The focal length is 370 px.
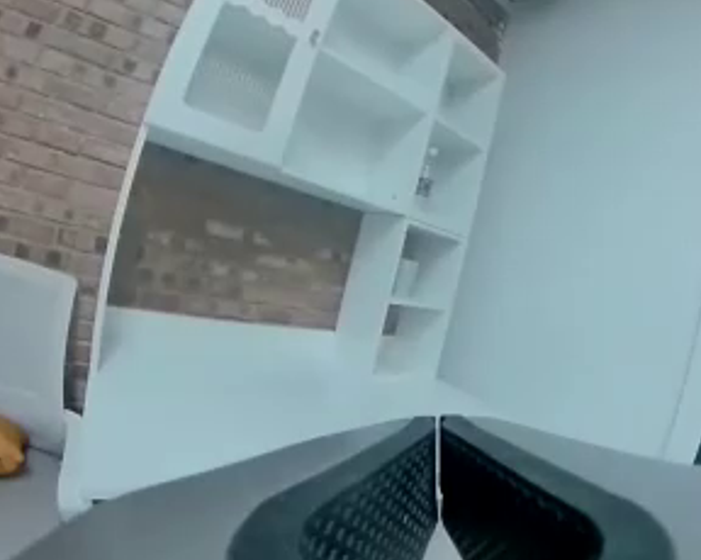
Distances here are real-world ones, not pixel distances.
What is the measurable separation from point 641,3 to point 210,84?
64.33 inches

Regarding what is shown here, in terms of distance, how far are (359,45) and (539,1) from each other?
1.126m

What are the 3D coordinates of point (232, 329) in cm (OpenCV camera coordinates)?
(-33.6, 14.2, 106.3)

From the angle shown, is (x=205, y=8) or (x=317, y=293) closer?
(x=205, y=8)

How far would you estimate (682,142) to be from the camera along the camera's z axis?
84.4 centimetres

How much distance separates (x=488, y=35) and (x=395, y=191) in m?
1.151

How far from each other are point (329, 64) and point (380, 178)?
0.395 meters

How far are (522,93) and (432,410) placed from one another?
1.381 meters

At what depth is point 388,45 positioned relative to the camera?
1.123 metres

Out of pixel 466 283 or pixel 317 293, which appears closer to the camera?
pixel 317 293

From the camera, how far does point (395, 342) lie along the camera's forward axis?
134.1 centimetres

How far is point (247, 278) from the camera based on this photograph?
115.2 cm

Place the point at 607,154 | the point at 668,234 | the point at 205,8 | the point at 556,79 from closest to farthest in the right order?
the point at 205,8 → the point at 668,234 → the point at 607,154 → the point at 556,79

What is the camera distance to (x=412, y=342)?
1.294 meters

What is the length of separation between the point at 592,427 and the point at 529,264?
62.4 cm

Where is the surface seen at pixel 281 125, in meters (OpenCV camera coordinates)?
(-0.162, -0.337, 0.785)

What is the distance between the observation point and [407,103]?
38.86 inches

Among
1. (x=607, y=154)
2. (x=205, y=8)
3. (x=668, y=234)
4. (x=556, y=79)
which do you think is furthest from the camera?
(x=556, y=79)

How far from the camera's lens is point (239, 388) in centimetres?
83.1

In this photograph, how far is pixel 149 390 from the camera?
70.6 cm

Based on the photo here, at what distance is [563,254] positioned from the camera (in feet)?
3.806

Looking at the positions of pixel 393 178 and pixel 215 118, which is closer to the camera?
pixel 215 118

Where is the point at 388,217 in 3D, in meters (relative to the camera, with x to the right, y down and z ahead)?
(0.112, -0.190, 1.112)
